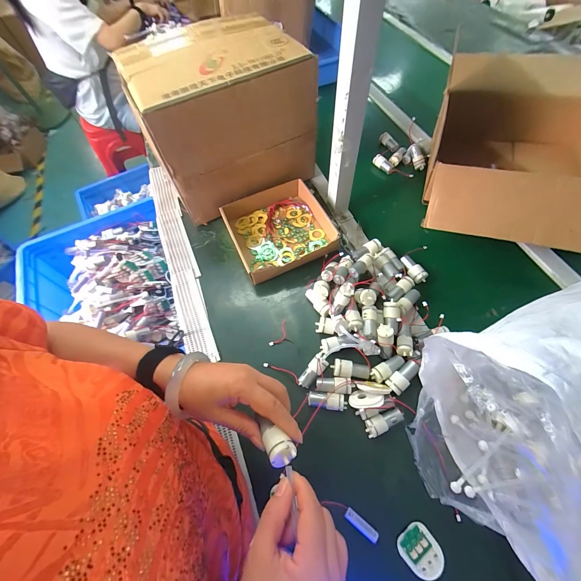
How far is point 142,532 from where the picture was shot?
18.1 centimetres

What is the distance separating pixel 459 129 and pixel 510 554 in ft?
2.971

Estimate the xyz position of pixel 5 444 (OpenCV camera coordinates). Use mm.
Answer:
(-161, 87, 158)

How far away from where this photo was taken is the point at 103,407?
0.658ft

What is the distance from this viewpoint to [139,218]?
844mm

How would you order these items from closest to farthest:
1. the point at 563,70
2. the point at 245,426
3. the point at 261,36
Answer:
the point at 245,426
the point at 261,36
the point at 563,70

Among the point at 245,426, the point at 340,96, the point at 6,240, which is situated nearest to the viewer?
the point at 245,426

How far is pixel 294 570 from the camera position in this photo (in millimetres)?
201

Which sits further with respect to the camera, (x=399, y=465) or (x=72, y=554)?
(x=399, y=465)

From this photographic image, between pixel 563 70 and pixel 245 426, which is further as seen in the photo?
pixel 563 70

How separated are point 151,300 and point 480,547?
2.414 feet

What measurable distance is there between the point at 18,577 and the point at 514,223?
2.502 feet

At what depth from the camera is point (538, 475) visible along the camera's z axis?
38.6cm

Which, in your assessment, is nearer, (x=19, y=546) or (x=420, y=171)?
(x=19, y=546)

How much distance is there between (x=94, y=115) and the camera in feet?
4.243

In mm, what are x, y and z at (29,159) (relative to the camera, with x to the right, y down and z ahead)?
(-1717, -864, 1840)

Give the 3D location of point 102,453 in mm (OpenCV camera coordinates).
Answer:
(-125, 108, 185)

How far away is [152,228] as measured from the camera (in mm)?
850

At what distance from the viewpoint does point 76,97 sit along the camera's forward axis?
4.069ft

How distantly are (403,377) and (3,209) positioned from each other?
2440 mm

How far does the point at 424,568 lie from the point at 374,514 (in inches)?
3.22

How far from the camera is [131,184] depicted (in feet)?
3.915

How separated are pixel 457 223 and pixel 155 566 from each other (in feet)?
2.204
